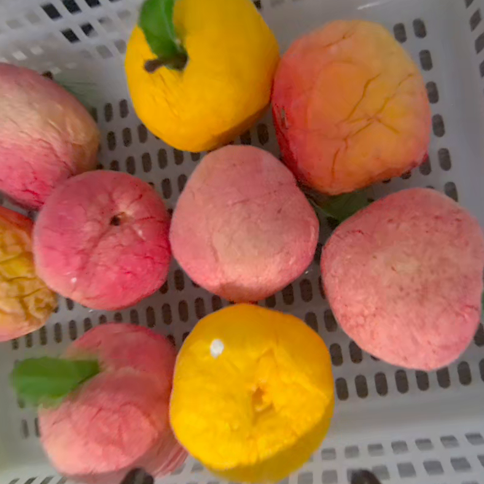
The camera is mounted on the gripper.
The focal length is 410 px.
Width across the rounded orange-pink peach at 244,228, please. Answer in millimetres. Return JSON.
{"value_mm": 57}
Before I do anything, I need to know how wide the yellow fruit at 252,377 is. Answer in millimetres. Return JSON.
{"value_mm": 61}
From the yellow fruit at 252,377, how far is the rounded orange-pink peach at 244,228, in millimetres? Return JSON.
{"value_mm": 51}
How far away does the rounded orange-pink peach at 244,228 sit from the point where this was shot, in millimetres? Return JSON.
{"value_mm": 157}
